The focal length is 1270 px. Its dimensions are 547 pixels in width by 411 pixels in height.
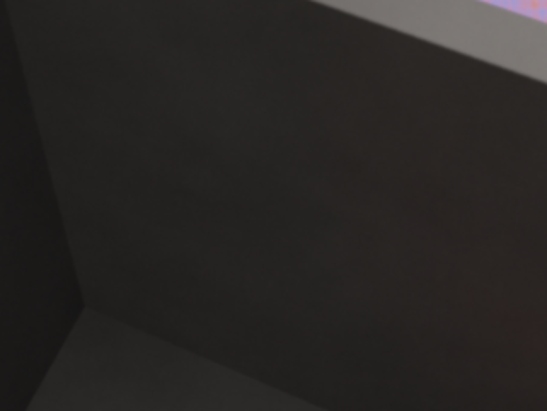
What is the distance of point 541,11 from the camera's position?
1.751ft

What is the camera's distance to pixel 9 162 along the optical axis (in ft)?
1.135

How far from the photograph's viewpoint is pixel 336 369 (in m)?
0.408

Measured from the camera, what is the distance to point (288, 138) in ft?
0.998

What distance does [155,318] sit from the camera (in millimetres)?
439

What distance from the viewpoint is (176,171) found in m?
0.342

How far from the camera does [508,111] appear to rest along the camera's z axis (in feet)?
0.852

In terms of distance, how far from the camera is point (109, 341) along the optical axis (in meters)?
0.453
